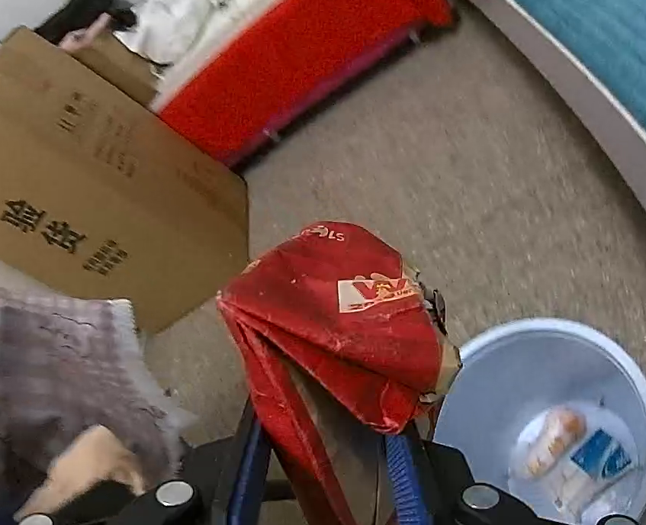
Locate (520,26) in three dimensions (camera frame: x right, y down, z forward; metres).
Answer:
(0.227, -0.278, 0.464)

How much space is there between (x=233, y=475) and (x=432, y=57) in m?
1.234

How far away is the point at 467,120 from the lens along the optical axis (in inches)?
37.77

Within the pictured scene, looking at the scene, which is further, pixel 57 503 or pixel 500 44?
pixel 500 44

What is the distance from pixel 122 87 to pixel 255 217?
1.751 ft

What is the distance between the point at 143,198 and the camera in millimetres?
1017

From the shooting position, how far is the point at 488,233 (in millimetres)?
808

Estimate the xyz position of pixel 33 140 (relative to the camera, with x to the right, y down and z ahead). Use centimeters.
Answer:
(-60.0, -26.1, 82.4)

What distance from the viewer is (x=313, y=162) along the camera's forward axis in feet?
4.084

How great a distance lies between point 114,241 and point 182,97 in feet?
1.391

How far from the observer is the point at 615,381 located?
0.431 meters

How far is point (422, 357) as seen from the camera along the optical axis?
99mm

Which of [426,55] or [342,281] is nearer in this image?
[342,281]

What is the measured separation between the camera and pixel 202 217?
45.88 inches

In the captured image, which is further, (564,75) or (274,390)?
(564,75)

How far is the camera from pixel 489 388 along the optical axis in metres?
0.495

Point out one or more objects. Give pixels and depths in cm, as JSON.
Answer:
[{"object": "flattened red paper carton", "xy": [342, 339], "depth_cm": 9.6}]

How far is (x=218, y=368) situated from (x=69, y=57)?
0.880 m
